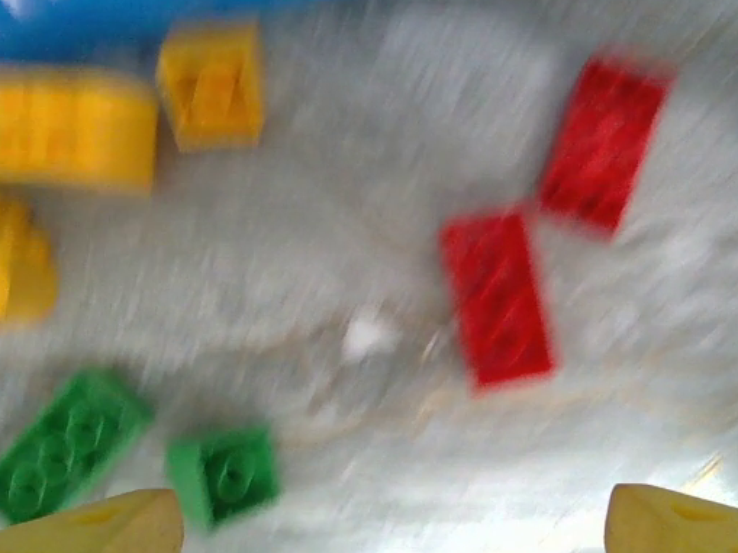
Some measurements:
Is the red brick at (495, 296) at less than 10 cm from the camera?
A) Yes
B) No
B
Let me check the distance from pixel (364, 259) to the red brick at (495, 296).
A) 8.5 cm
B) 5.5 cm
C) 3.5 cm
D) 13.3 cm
B
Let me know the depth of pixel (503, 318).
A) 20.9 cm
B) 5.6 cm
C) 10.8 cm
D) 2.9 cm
A
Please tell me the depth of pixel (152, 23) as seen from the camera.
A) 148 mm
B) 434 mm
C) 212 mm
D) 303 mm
C
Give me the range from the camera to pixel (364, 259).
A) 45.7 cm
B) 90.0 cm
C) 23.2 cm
C
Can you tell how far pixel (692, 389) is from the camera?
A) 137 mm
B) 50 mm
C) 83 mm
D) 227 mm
D
